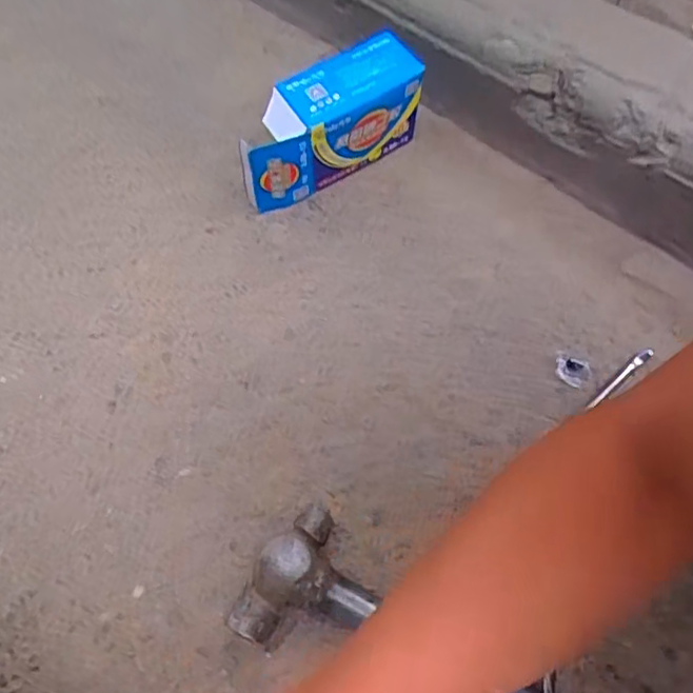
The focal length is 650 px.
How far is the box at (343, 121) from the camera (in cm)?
67.4
